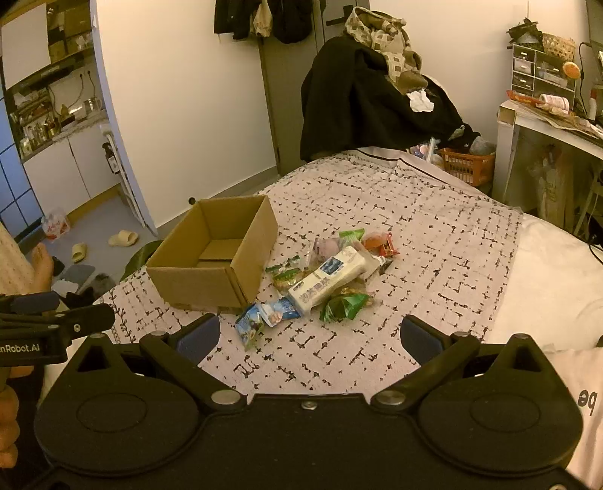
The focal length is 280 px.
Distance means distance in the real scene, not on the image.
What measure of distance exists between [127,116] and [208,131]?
48.4 centimetres

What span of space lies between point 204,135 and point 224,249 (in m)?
1.148

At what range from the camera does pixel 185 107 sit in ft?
4.088

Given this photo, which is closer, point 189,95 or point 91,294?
point 91,294

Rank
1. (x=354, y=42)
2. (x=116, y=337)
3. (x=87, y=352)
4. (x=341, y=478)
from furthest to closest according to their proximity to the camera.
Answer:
(x=354, y=42) → (x=116, y=337) → (x=87, y=352) → (x=341, y=478)

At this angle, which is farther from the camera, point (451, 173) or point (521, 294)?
point (451, 173)

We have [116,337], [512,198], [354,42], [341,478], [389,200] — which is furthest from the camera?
[512,198]

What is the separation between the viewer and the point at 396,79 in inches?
26.44

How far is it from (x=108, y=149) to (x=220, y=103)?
733 millimetres

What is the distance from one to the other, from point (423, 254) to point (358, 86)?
483 mm

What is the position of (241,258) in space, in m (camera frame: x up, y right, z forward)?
(-0.013, -0.092, 0.371)

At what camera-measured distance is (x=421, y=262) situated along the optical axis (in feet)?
1.419

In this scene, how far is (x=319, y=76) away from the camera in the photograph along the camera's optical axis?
0.707m

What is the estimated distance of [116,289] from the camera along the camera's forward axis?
472 mm

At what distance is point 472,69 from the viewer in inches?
29.09

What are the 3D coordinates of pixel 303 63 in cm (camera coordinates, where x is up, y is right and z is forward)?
(97.8, -3.4, 125.8)

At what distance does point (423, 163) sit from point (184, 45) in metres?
1.314

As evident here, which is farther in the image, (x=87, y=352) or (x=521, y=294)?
(x=521, y=294)

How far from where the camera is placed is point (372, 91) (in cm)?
66.4

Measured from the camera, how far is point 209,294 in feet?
1.247

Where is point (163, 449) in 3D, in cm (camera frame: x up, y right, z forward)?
(-3.7, -2.7, 3.6)

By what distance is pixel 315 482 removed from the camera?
0.112 feet

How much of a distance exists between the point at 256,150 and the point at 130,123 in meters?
0.818
